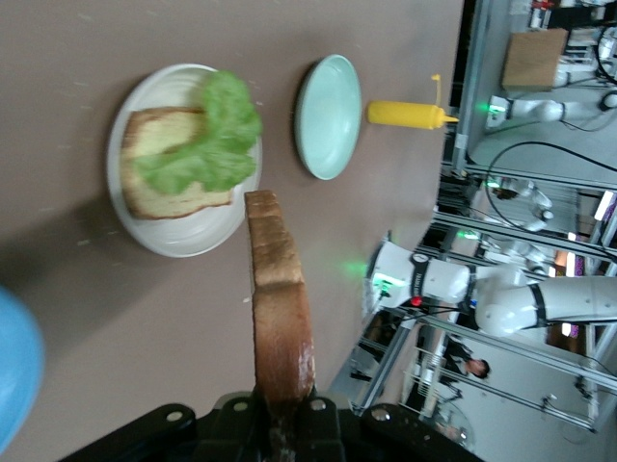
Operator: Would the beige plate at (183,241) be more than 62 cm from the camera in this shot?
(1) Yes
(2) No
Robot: 2
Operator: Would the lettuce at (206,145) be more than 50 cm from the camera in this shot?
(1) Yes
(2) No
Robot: 2
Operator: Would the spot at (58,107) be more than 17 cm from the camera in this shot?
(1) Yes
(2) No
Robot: 1
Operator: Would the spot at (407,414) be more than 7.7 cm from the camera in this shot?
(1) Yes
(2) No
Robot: 1
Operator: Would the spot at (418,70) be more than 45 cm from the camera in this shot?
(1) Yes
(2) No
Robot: 1
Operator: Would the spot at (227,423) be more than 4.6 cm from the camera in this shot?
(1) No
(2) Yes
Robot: 2
